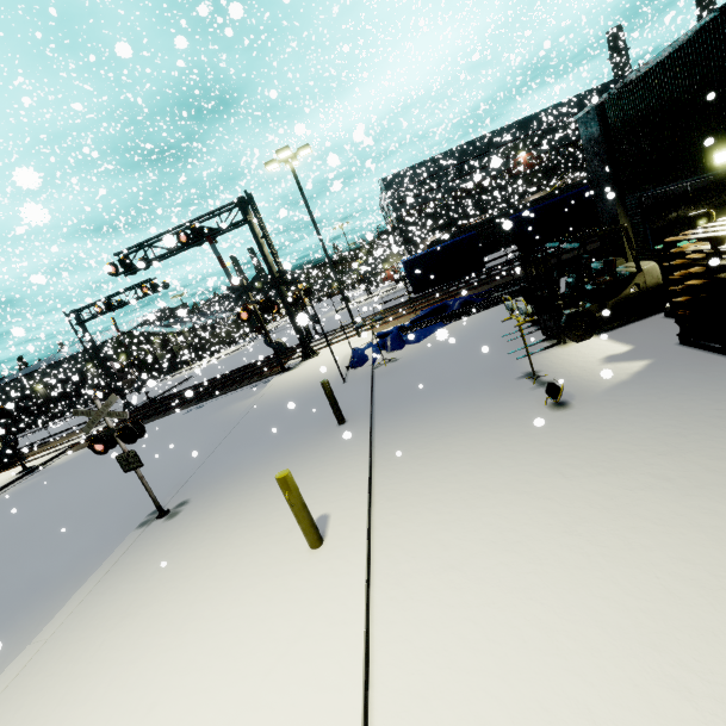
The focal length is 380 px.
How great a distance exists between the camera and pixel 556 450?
5.44m

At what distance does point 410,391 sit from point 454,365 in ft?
5.42

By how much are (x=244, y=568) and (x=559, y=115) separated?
6933 centimetres

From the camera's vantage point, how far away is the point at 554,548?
3905 mm

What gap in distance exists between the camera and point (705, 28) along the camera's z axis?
6827mm

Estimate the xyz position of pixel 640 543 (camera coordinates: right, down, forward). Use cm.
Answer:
(265, 172, 361)

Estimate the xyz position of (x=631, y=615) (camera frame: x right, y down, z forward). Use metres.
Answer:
(2.17, 2.05, 3.05)

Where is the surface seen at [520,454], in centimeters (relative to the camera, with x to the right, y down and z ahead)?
(234, 137, 565)

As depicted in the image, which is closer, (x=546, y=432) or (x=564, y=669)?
(x=564, y=669)

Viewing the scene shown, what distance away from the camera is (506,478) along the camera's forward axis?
5.27 m

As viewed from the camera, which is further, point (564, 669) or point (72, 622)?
point (72, 622)

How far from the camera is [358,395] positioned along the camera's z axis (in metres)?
11.1

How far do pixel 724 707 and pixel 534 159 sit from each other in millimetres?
66722

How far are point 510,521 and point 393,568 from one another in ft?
4.90

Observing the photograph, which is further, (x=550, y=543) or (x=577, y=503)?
(x=577, y=503)

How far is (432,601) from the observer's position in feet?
12.7

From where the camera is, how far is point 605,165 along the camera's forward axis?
10.3m

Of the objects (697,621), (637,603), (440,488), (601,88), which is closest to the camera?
(697,621)

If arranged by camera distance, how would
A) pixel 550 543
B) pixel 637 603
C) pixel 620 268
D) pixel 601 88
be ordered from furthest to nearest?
1. pixel 601 88
2. pixel 620 268
3. pixel 550 543
4. pixel 637 603

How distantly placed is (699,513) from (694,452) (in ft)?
3.41

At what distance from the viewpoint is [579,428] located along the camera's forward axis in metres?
5.71

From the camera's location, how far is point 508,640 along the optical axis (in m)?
3.24

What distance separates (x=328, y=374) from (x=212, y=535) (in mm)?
9093
